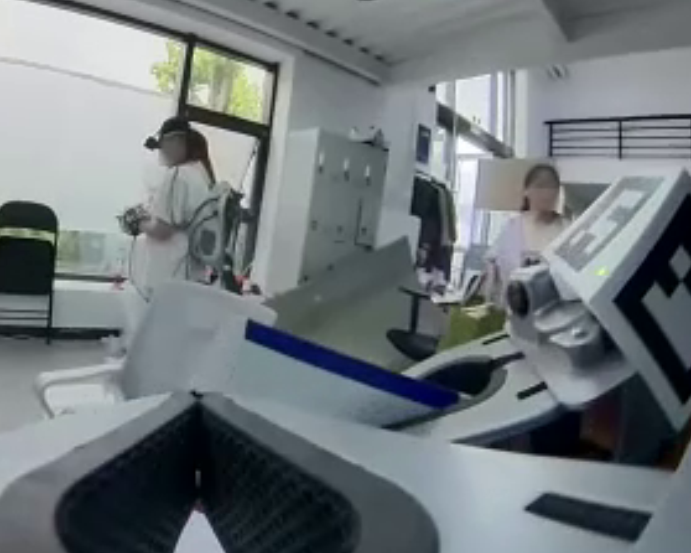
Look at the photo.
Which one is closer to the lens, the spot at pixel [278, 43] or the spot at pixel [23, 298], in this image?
the spot at pixel [23, 298]

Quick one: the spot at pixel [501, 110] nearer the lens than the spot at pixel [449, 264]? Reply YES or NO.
NO

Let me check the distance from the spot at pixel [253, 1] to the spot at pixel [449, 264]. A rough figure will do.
359cm

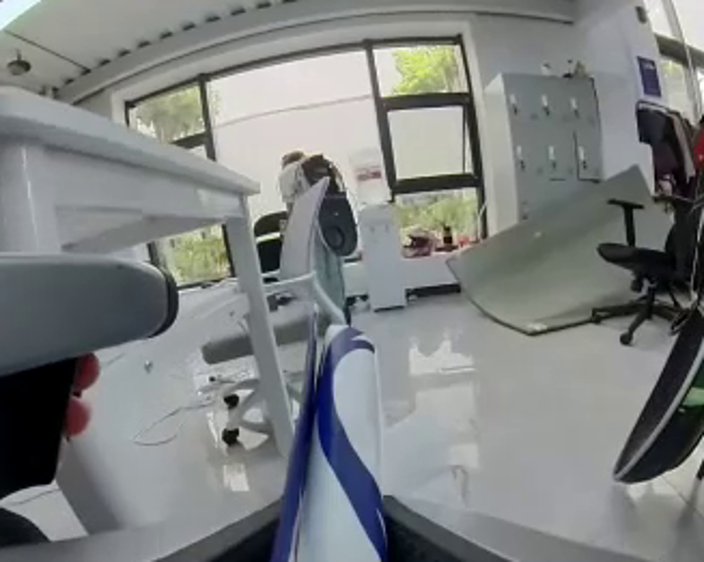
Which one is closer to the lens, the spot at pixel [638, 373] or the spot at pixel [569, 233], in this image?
the spot at pixel [638, 373]

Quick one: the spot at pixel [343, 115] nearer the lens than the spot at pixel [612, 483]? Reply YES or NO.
NO

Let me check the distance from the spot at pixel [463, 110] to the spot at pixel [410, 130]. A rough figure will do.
60cm

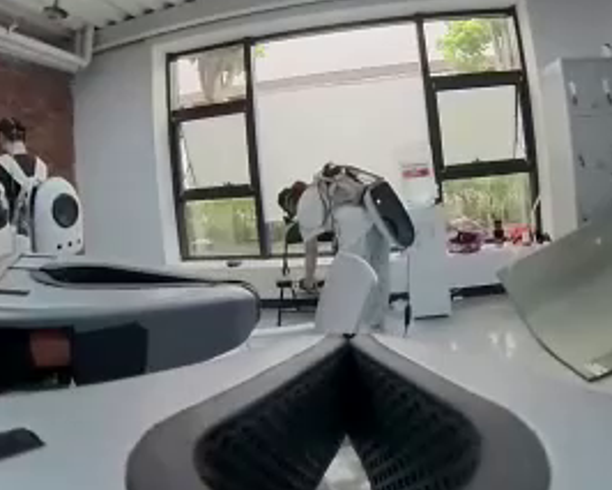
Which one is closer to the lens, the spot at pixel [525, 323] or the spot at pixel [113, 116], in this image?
the spot at pixel [525, 323]

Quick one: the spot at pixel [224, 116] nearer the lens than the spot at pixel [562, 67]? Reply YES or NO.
NO

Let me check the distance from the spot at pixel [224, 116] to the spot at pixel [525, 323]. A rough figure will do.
317cm

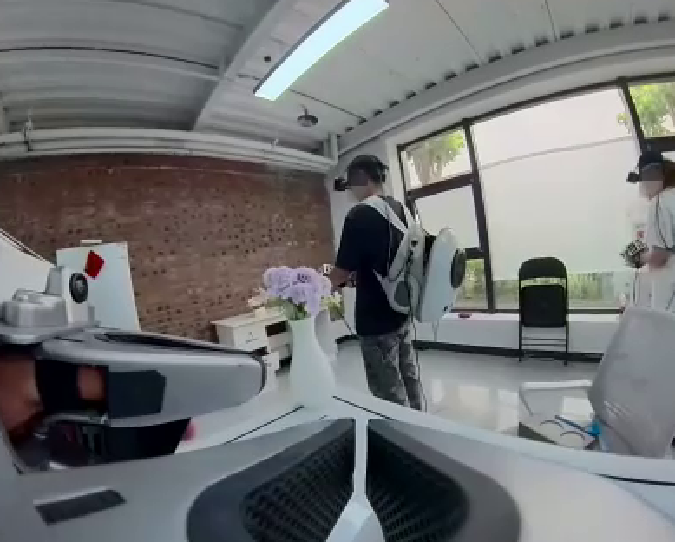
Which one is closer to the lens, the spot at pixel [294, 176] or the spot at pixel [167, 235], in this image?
the spot at pixel [167, 235]

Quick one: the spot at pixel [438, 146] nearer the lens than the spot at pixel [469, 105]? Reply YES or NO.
NO

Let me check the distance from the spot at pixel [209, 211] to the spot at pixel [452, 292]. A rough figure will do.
264cm

